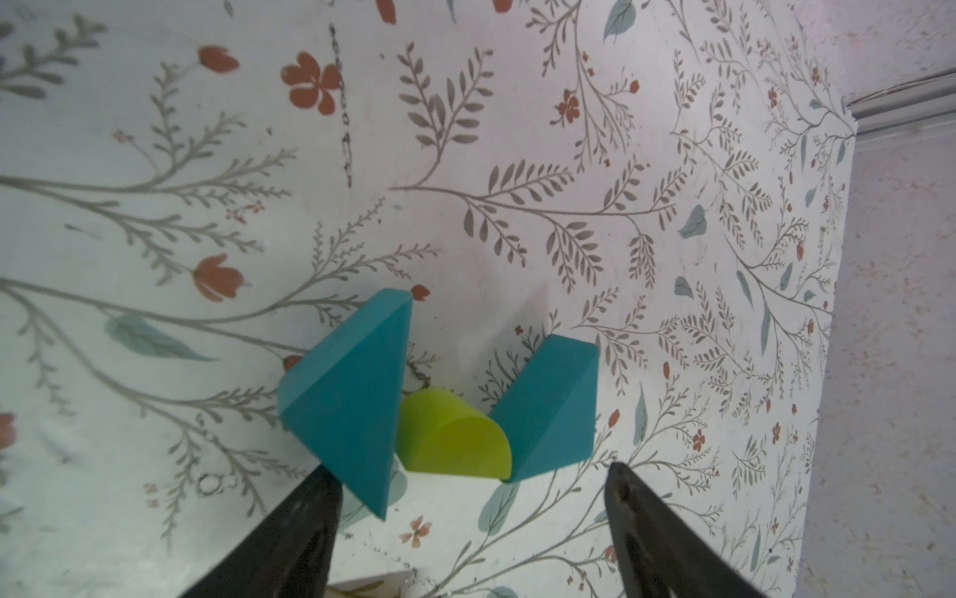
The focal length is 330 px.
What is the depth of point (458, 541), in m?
0.134
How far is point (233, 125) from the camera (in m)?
0.093
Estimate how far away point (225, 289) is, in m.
0.094
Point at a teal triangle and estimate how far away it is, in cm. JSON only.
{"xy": [542, 414], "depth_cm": 12.0}
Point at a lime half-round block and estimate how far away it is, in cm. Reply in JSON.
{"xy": [453, 441], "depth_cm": 9.7}
